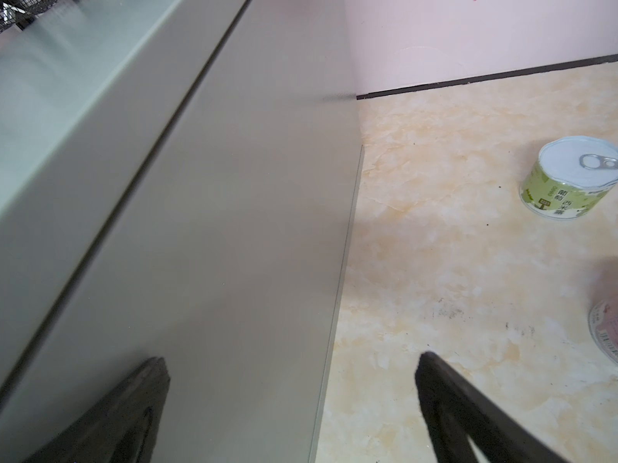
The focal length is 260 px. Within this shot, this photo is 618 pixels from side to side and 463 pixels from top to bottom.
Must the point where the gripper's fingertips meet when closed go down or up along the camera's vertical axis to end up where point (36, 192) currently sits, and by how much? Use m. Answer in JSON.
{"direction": "up", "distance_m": 0.054}

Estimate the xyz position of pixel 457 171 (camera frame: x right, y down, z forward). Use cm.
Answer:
(23.2, -8.9, 42.5)

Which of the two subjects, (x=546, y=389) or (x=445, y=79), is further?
(x=445, y=79)

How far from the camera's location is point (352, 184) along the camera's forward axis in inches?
16.16

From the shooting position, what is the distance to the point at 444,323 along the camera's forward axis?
13.15 inches

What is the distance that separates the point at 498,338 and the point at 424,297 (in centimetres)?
8.1

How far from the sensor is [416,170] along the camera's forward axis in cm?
44.6

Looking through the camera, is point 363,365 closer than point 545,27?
Yes

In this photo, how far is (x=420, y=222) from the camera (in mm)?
402

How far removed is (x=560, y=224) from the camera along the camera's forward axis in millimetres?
354

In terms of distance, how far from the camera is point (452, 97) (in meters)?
0.498

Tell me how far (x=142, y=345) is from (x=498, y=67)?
2.254 feet

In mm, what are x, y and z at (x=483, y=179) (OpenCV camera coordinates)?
(260, -74, 408)

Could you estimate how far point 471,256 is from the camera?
1.188 ft

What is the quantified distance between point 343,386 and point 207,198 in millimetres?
306

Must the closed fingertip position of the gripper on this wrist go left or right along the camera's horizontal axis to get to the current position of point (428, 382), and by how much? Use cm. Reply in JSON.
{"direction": "right", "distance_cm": 4.9}

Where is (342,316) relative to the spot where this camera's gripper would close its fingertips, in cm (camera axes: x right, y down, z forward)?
(5.3, 6.3, 27.1)

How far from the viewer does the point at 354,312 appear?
36.5 centimetres

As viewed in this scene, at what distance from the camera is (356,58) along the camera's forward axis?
0.546 meters

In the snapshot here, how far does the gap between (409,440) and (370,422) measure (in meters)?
0.040

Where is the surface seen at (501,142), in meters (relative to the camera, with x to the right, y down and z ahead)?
(0.301, -0.132, 0.428)

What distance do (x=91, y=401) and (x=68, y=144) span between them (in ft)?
0.209

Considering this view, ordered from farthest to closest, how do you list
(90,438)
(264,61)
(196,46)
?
(264,61) > (196,46) > (90,438)

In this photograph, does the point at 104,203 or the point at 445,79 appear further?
the point at 445,79

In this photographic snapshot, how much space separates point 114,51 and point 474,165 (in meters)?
0.473

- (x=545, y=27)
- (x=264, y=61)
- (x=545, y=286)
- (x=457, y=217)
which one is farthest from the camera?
(x=545, y=27)

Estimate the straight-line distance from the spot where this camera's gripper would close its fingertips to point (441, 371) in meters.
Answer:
0.051
